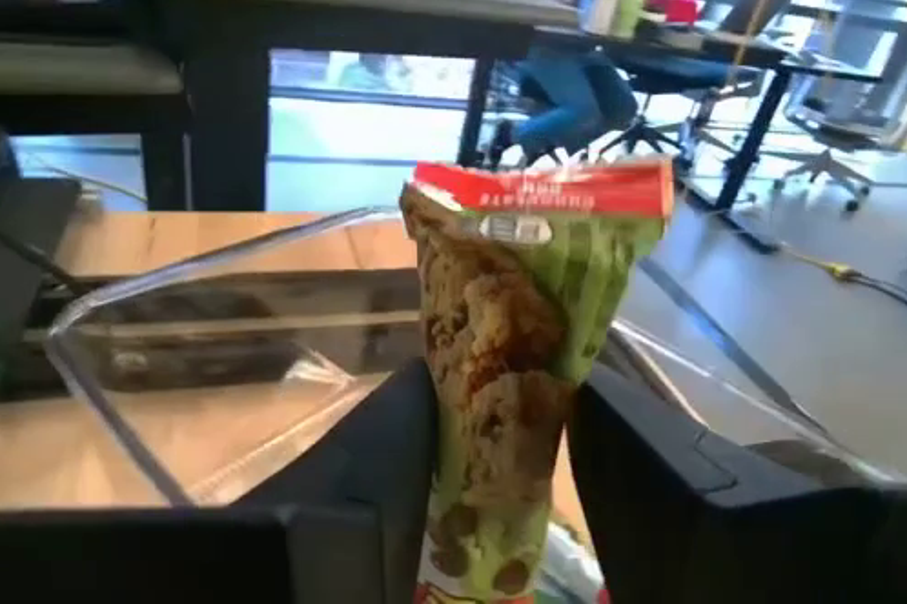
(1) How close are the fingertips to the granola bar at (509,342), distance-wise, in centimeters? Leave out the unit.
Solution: 2.6
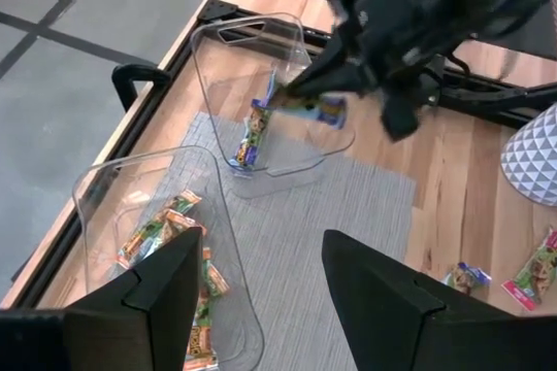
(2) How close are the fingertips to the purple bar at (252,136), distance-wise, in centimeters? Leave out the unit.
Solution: 42.3
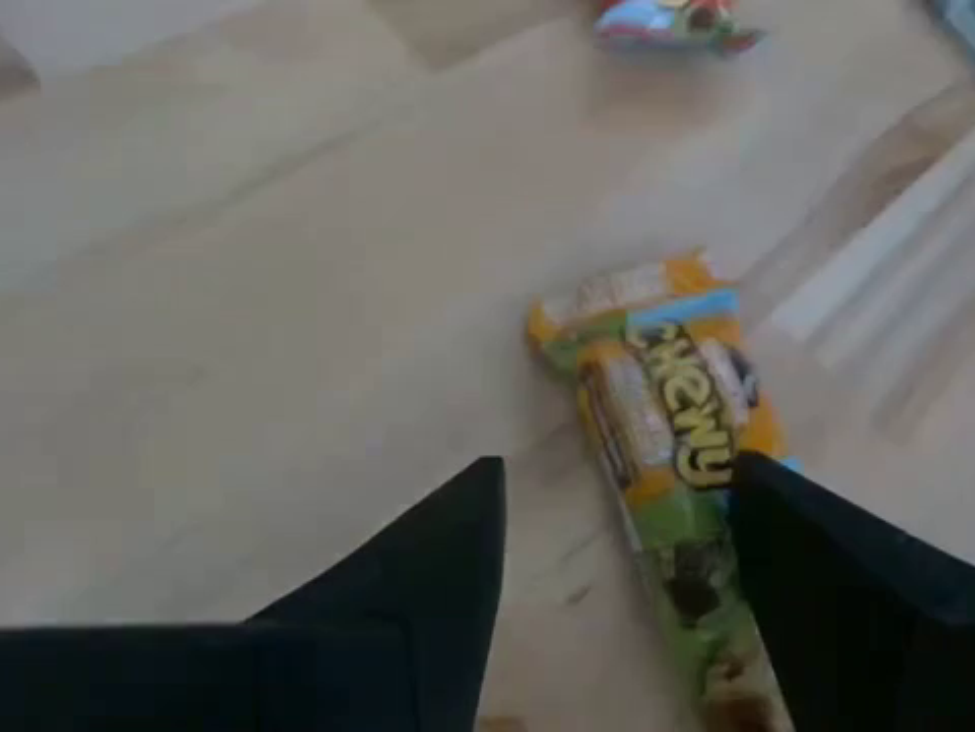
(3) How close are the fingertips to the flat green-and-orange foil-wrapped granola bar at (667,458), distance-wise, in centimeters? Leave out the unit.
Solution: 0.9
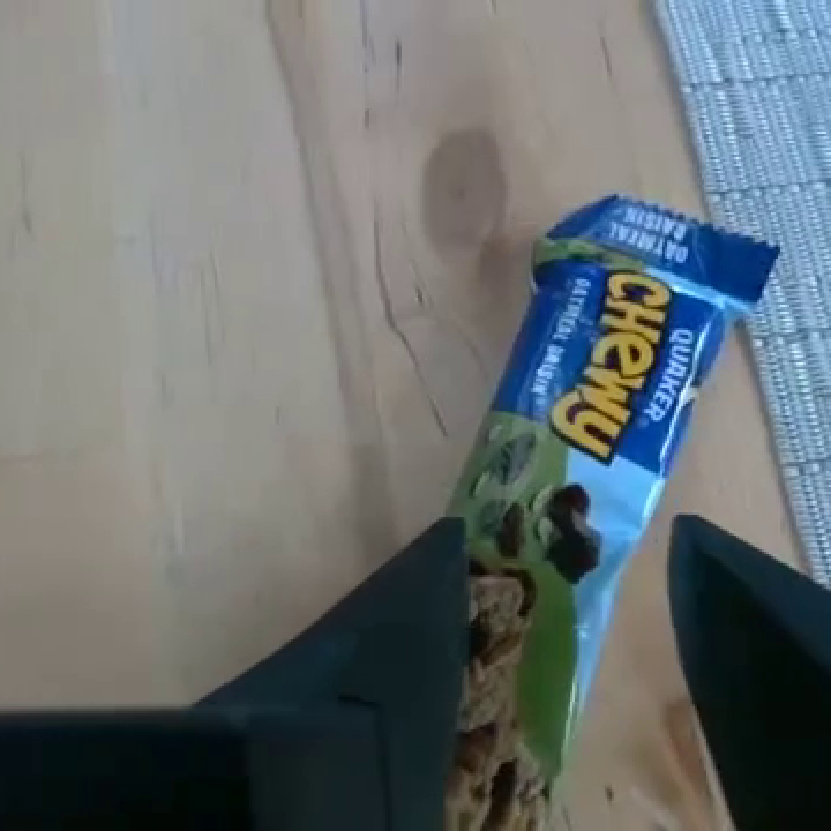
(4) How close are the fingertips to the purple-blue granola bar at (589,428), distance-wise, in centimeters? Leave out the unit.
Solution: 1.8
